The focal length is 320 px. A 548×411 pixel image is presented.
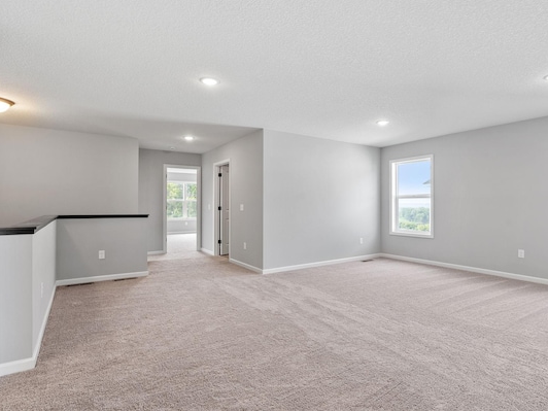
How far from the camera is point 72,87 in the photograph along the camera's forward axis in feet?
11.4

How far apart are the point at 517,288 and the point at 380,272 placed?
1869 millimetres

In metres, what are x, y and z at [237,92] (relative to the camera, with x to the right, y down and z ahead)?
(-0.41, -1.27, 3.56)

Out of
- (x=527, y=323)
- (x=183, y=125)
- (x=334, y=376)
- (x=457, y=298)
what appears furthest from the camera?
(x=183, y=125)

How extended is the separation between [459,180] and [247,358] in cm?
488

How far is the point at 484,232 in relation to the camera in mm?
5077

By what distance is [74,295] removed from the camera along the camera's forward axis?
410cm

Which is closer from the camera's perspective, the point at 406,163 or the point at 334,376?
the point at 334,376

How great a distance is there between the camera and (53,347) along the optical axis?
2.60 meters

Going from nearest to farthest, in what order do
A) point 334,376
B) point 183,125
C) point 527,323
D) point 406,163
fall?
point 334,376 → point 527,323 → point 183,125 → point 406,163

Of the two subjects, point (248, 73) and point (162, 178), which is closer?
point (248, 73)

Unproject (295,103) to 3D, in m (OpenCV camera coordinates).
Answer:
(0.27, -1.28, 3.94)

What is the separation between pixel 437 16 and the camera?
2059 mm

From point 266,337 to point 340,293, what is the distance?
162 cm

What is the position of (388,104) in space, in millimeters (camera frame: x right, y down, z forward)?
(1456, -1278, 3936)

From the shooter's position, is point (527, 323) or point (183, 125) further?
point (183, 125)

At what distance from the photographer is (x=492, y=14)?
202 cm

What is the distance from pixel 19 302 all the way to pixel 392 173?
633 centimetres

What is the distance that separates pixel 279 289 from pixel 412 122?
3.21 m

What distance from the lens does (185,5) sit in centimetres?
202

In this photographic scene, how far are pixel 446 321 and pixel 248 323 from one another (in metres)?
1.94

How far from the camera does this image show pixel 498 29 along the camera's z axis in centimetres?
217

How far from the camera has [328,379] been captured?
6.78 feet
